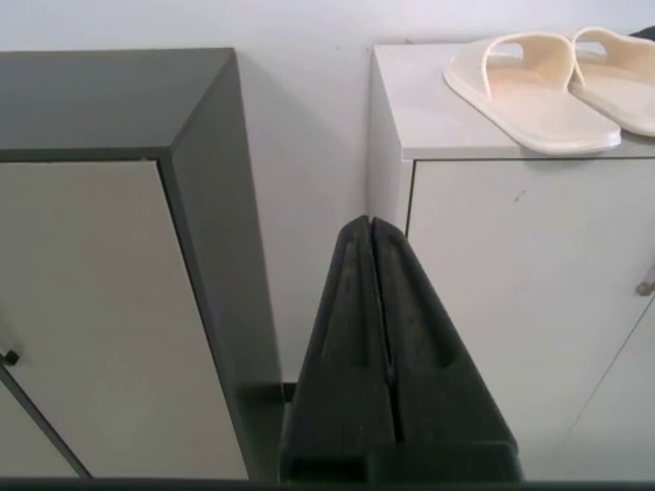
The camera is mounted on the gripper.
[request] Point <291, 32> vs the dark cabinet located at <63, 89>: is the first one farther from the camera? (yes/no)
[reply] Yes
